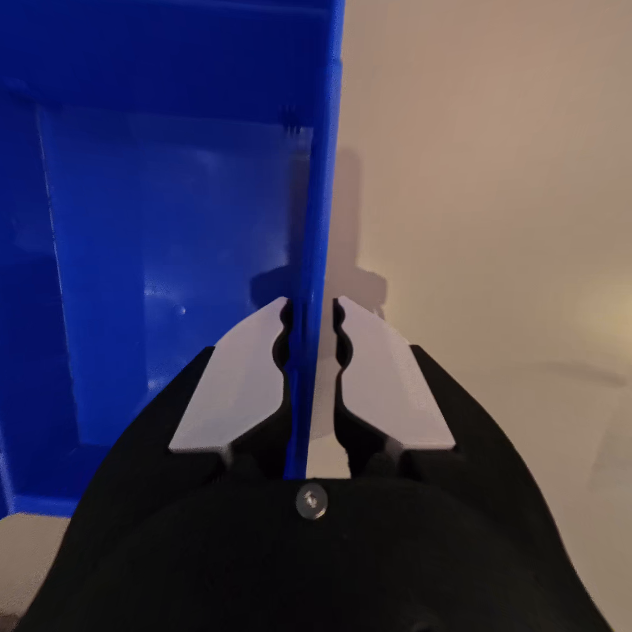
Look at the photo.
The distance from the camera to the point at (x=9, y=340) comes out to 6.8 inches.
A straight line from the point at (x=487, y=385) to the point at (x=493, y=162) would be 6.4 inches long.
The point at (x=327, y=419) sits 8.8 inches from the camera.
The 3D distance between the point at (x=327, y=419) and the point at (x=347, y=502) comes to 7.1 inches.
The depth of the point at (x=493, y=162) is 6.9 inches.
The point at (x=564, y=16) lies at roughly 6.2 inches from the camera.
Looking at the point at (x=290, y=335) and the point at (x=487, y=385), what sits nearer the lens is the point at (x=290, y=335).
